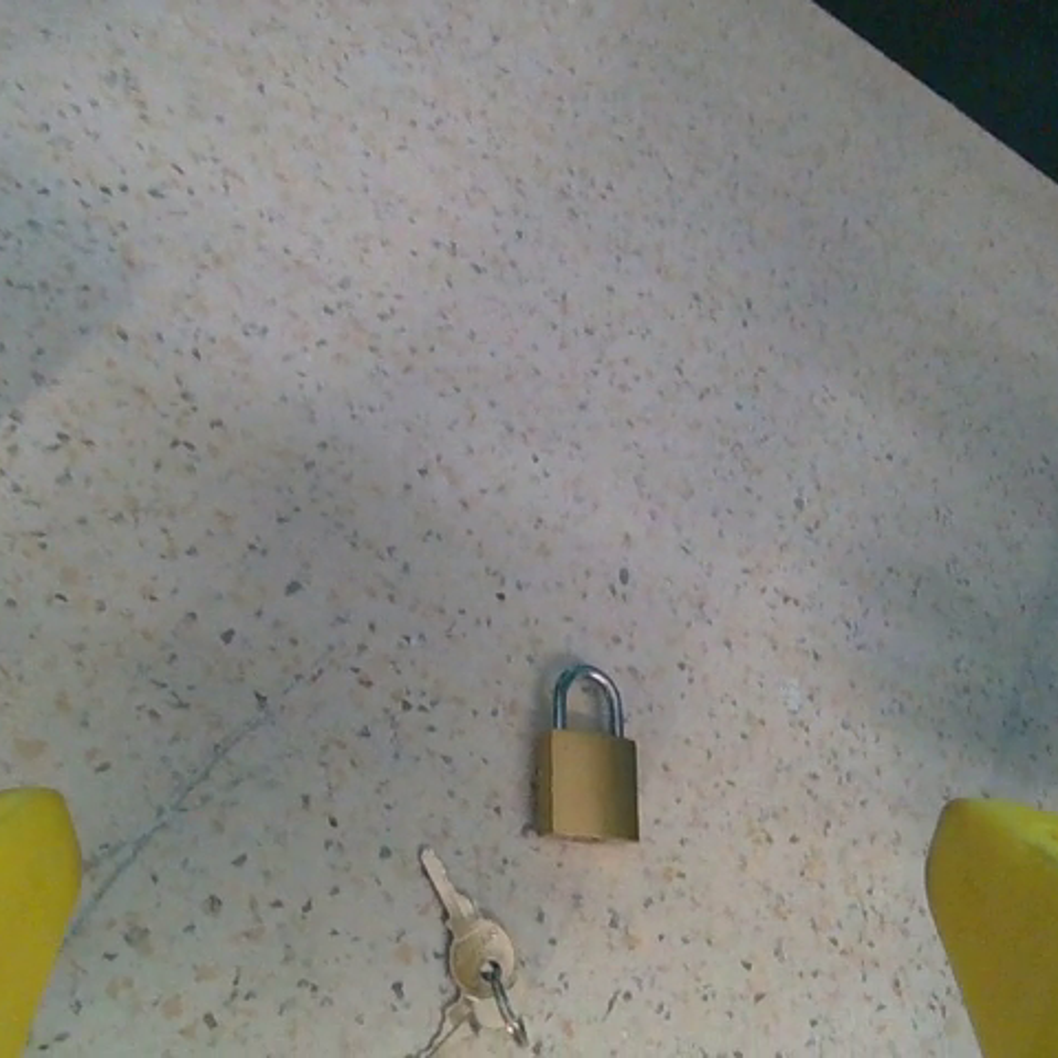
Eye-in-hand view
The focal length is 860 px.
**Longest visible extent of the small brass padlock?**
I'd guess 1.7 inches.

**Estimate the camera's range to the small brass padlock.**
Depth: 7.9 inches.

